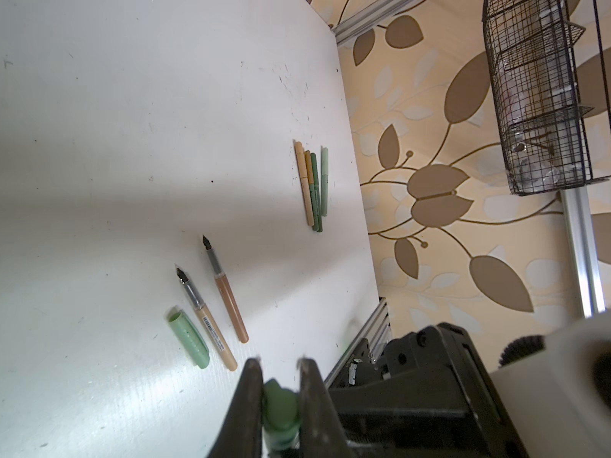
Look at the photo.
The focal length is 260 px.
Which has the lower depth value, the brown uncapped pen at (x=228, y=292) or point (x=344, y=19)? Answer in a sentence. From the camera's viewpoint, the closer of the brown uncapped pen at (x=228, y=292) and point (x=344, y=19) is the brown uncapped pen at (x=228, y=292).
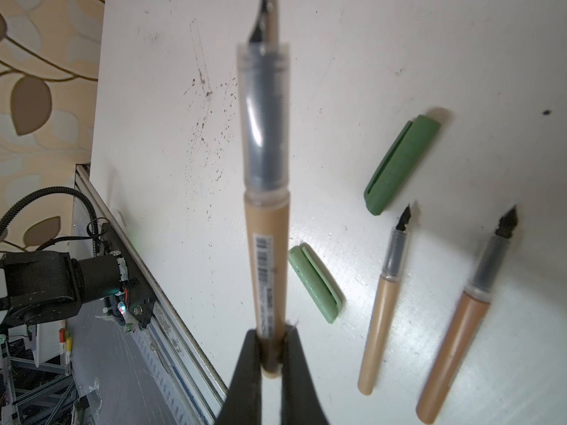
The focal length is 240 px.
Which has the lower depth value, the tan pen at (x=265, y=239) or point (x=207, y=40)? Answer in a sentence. From the camera's viewpoint, the closer of the tan pen at (x=265, y=239) and point (x=207, y=40) is the tan pen at (x=265, y=239).
